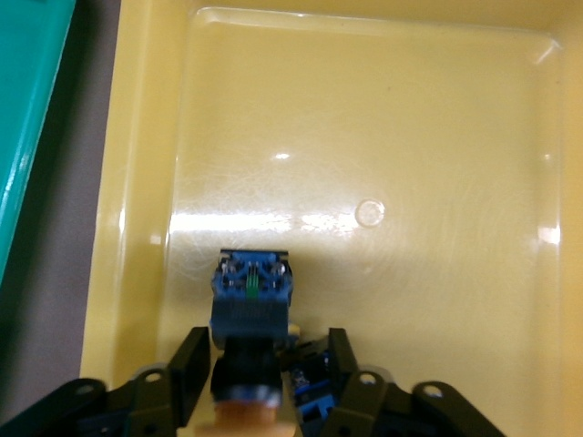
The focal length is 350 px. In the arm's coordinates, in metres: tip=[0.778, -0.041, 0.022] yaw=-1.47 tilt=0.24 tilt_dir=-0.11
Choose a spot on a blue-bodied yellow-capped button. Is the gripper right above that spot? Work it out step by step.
Blue-bodied yellow-capped button: pixel (250, 296)
Spot straight below the gripper: (270, 348)
Gap right in the picture ≈ -0.007 m
Gap up in the picture ≈ 0.026 m
Picture right, in the arm's axes = (cos(yaw), sin(yaw)) = (cos(-1.47), sin(-1.47)) = (0.101, -0.995)
Picture up, in the arm's axes = (-sin(yaw), cos(yaw)) = (0.995, 0.101)
Move = gap right × picture right + gap up × picture up = -0.007 × (0.101, -0.995) + 0.026 × (0.995, 0.101) = (0.025, 0.010) m
Goal = tip + move = (0.778, -0.041) + (0.025, 0.010) = (0.803, -0.031) m
Length of the move = √(0.025² + 0.010²) = 0.027 m
Lined up (within 0.02 m)? 0.027 ≥ 0.02, so no
